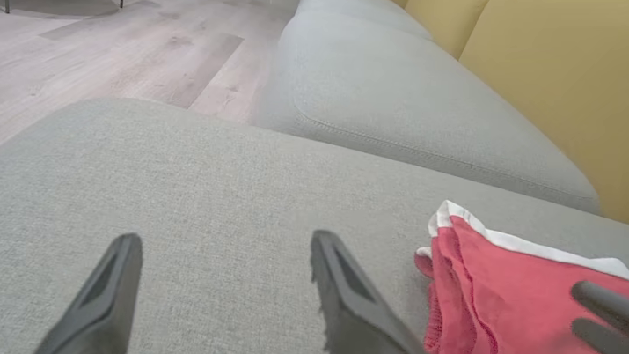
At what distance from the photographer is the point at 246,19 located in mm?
3058

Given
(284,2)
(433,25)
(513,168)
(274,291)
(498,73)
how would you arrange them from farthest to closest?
(284,2) → (433,25) → (498,73) → (513,168) → (274,291)

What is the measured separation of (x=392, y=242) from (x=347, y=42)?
2.819 feet

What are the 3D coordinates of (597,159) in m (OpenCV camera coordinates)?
(0.512, -0.029, 0.897)

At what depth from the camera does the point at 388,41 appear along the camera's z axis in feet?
4.325

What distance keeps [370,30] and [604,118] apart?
69.6cm

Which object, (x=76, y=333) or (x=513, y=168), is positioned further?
(x=513, y=168)

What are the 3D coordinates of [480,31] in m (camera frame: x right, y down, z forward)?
(0.564, -0.502, 1.663)

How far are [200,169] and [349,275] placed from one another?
30.3 cm

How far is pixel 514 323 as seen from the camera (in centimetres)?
24.8

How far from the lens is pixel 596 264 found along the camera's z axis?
315 mm

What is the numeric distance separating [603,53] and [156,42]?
1689mm

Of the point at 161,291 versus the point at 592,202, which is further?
the point at 592,202

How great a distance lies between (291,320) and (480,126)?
66.5cm

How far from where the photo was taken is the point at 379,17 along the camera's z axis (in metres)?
1.926

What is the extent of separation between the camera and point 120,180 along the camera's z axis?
326mm

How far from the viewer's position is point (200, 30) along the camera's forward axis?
2.430 metres

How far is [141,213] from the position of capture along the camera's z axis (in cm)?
29.7

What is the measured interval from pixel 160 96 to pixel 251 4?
2.423 m

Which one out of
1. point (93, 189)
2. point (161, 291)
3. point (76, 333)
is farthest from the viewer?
point (93, 189)

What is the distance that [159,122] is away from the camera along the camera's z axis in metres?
0.451

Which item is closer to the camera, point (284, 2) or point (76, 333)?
point (76, 333)

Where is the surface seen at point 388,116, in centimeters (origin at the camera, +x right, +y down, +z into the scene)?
(11.7, -9.8, 75.7)
